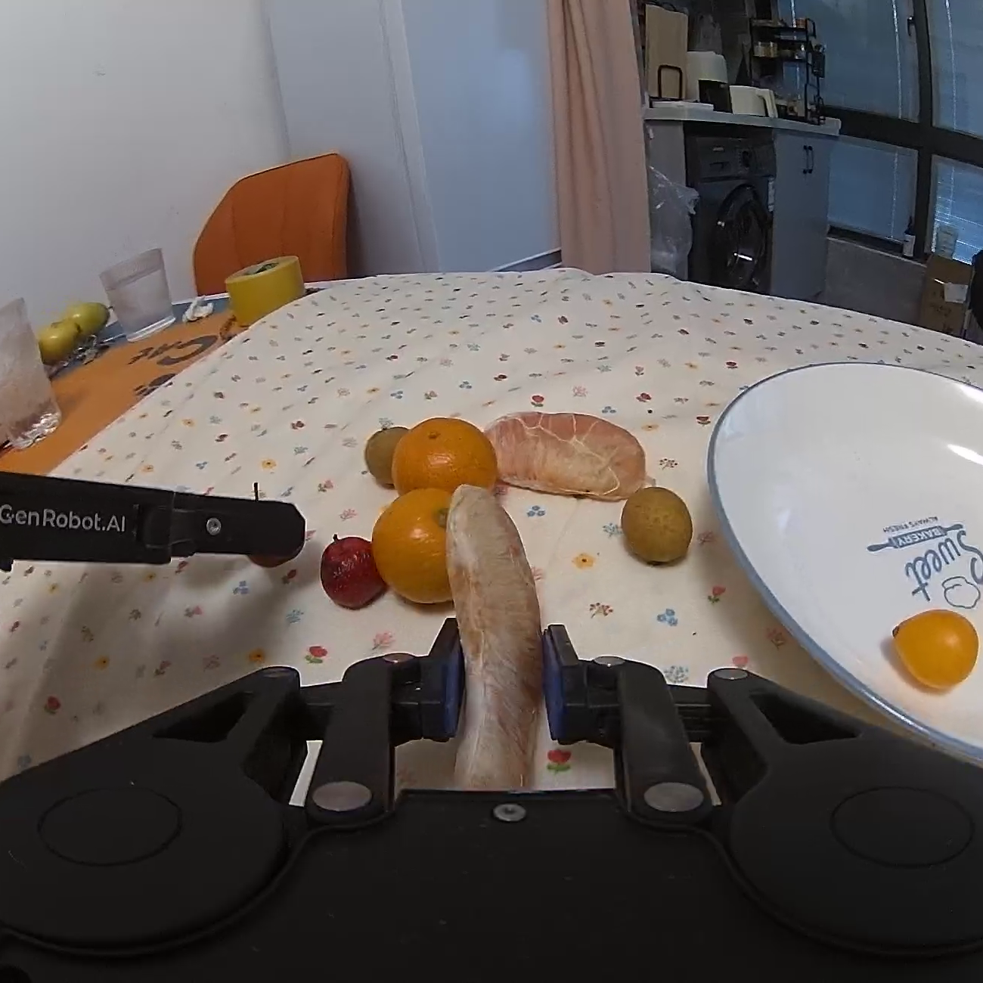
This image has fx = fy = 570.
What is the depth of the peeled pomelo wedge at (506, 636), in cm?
12.8
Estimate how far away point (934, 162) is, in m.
1.569
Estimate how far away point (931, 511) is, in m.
0.191
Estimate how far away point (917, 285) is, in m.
1.847
